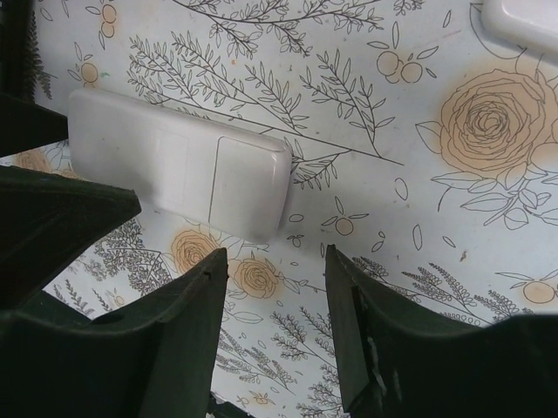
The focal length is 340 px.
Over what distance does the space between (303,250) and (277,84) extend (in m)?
0.086

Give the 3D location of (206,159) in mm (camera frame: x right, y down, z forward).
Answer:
(-36, -26, 170)

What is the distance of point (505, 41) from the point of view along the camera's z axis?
4.92 inches

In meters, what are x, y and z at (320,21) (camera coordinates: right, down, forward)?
(0.018, -0.082, 0.146)

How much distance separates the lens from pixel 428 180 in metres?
0.151

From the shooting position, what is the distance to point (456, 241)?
155 millimetres

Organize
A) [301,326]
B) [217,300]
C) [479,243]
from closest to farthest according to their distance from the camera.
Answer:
[217,300] → [479,243] → [301,326]

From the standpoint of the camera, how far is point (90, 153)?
0.647ft

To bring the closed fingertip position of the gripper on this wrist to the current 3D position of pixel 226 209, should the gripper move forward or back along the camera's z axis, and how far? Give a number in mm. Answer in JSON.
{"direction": "forward", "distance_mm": 27}

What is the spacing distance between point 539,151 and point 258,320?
0.168 m

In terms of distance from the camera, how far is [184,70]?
0.177m

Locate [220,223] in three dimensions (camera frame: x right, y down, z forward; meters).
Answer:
(-0.031, 0.006, 0.181)

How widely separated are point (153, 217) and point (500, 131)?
192 millimetres

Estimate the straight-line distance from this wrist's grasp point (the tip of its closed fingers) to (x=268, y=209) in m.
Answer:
0.028

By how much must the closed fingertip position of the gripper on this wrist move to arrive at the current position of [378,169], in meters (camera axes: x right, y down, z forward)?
(0.047, -0.039, 0.008)

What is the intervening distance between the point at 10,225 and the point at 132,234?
10.8 cm

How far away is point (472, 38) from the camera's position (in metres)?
0.128

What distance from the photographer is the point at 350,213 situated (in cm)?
16.9

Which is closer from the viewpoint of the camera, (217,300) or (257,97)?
(217,300)

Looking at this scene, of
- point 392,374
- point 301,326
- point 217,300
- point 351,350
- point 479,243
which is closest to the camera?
point 392,374

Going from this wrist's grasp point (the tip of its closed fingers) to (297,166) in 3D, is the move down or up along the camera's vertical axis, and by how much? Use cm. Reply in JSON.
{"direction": "up", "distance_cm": 4.2}

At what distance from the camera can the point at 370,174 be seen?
0.159m

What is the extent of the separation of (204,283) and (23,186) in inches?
3.08

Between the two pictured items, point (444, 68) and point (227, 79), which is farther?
point (227, 79)

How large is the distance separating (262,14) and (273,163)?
67 millimetres

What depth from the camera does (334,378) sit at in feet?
0.682

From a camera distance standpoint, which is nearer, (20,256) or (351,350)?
(351,350)
